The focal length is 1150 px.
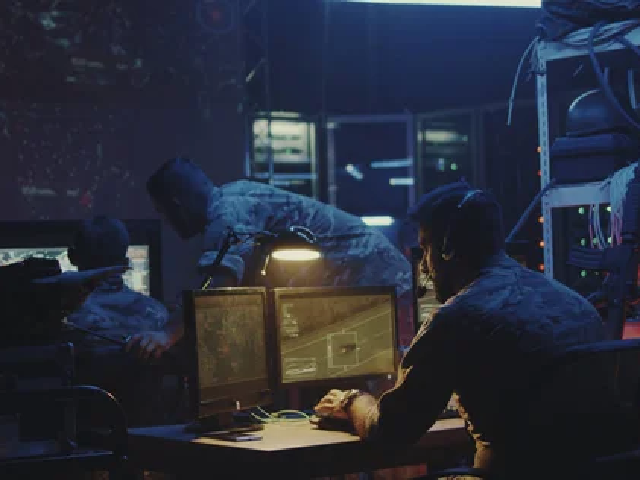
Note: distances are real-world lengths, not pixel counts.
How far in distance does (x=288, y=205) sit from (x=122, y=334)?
85 cm

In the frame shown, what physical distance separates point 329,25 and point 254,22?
1.14 meters

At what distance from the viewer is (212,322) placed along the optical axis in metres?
3.39

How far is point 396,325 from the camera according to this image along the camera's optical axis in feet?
13.3

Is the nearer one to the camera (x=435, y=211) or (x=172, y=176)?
(x=435, y=211)

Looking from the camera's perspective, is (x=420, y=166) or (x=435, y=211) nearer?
(x=435, y=211)

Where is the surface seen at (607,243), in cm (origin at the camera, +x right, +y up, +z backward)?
(117, -2, -468)

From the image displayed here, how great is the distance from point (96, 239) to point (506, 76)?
627cm

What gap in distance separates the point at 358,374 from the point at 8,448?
161 cm

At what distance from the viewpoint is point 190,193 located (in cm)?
451

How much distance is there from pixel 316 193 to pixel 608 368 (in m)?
7.50

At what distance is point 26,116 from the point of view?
634cm

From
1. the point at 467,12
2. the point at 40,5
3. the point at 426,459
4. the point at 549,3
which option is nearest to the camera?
the point at 426,459

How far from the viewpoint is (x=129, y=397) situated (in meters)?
4.18

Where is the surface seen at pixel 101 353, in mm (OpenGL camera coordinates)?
(-777, -402, -4099)

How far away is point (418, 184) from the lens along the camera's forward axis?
10.7 meters

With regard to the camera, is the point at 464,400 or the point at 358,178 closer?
the point at 464,400

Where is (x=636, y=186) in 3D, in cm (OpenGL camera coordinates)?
(111, 19, -403)

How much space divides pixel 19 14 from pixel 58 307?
13.6 ft

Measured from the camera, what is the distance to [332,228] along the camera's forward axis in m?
4.82

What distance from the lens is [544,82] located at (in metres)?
4.53

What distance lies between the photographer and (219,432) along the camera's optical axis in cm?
343

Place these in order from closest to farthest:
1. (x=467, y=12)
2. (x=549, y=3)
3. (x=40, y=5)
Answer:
(x=549, y=3)
(x=40, y=5)
(x=467, y=12)
